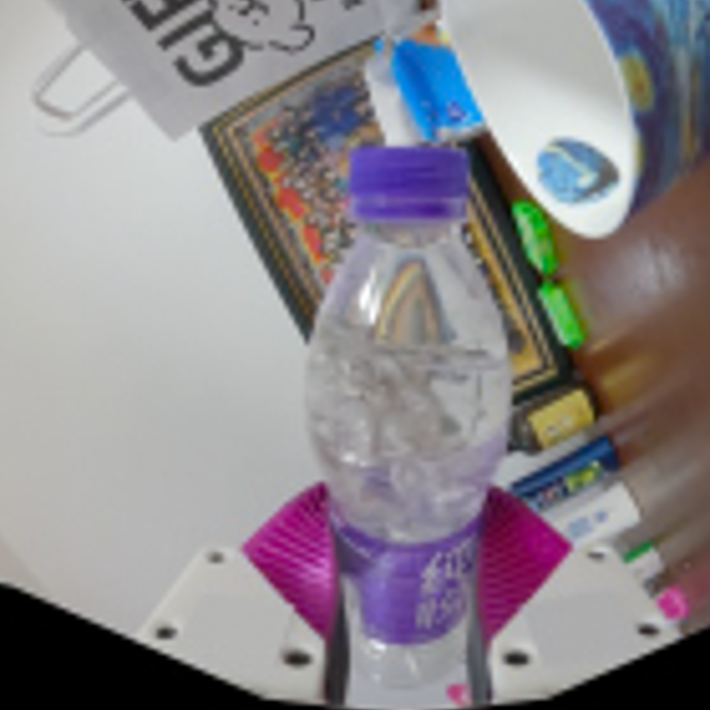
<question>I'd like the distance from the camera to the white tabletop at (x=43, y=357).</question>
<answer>773 mm</answer>
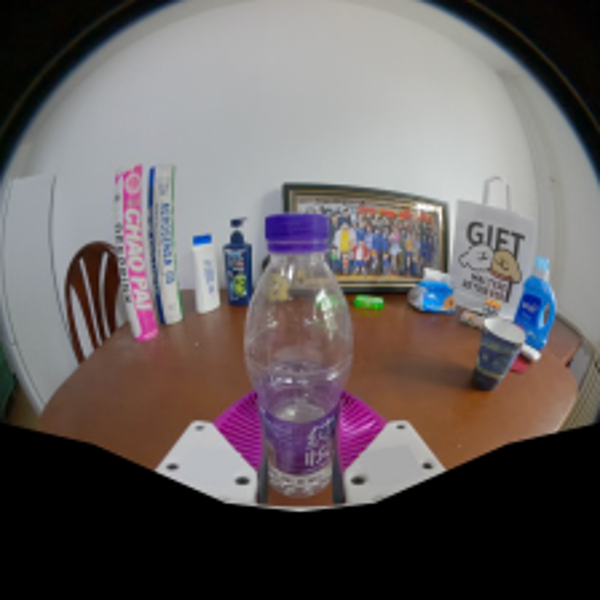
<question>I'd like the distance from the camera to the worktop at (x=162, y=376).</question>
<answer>332 mm</answer>
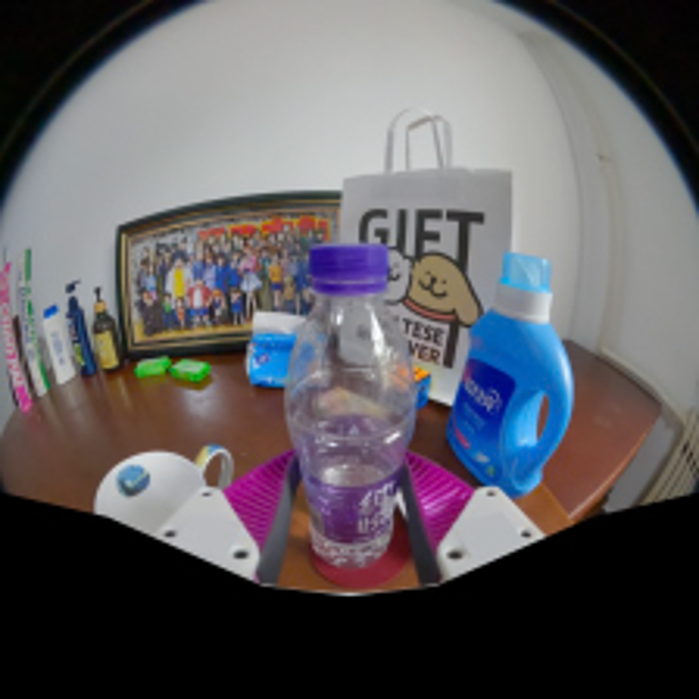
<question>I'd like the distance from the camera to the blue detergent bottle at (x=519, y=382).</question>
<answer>203 mm</answer>
